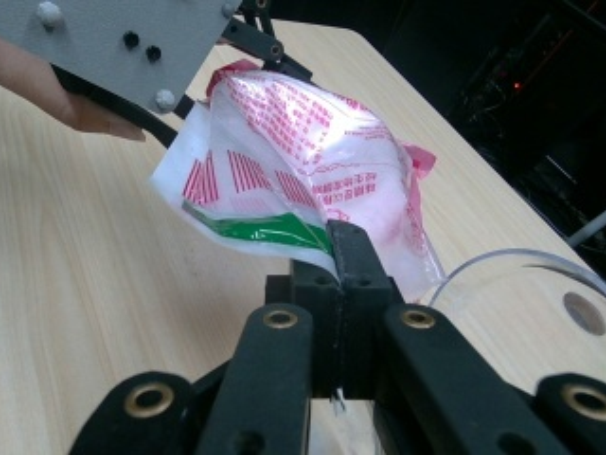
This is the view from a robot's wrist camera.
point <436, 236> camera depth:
0.43 m
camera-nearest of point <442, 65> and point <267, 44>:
point <267, 44>
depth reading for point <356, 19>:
1.53 m
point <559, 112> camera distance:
1.56 m
